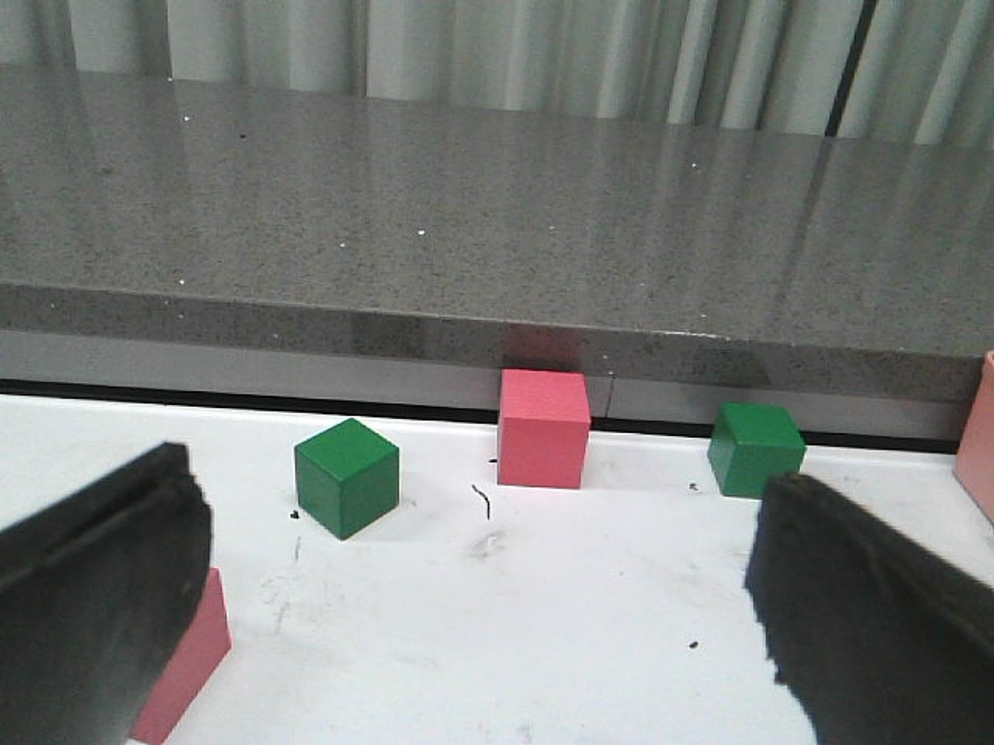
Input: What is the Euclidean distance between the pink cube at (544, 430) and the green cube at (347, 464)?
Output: Close to 13.1 centimeters.
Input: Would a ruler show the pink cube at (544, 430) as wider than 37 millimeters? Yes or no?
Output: Yes.
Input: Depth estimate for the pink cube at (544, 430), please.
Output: That's 50.9 centimeters.
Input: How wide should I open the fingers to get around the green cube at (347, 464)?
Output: My estimate is 7.3 centimeters.
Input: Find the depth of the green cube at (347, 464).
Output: It's 46.7 centimeters away.
